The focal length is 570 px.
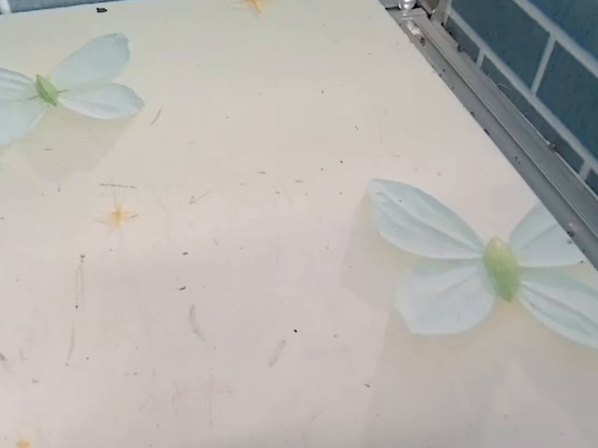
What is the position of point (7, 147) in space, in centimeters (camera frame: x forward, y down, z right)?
(29.3, -3.6, -15.4)

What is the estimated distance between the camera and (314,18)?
0.420 meters

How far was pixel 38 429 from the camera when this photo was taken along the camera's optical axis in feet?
0.597

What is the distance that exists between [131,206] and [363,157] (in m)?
0.121

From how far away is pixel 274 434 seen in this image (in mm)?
189

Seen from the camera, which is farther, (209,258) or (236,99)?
(236,99)

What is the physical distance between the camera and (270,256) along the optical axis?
0.248m

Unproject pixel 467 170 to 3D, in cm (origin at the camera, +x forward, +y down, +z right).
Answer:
(30.9, -2.4, 8.6)

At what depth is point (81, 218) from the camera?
0.258 metres

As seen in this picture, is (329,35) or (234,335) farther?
(329,35)

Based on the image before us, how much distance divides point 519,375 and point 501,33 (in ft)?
0.896

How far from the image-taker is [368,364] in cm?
21.3

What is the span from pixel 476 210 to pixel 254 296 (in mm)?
120

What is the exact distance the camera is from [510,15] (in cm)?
41.1

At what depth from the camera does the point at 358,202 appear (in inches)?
10.98

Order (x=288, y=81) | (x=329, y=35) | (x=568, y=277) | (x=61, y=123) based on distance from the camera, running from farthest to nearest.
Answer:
(x=329, y=35), (x=288, y=81), (x=61, y=123), (x=568, y=277)

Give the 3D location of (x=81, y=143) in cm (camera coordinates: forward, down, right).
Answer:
(29.9, -3.9, -11.6)

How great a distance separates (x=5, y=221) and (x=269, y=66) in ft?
0.612

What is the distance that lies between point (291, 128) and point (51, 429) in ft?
0.643

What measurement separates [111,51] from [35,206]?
0.466ft

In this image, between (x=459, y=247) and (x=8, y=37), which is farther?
(x=8, y=37)

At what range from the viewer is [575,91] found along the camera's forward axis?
36.3cm

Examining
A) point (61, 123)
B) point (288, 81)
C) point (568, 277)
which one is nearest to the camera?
point (568, 277)
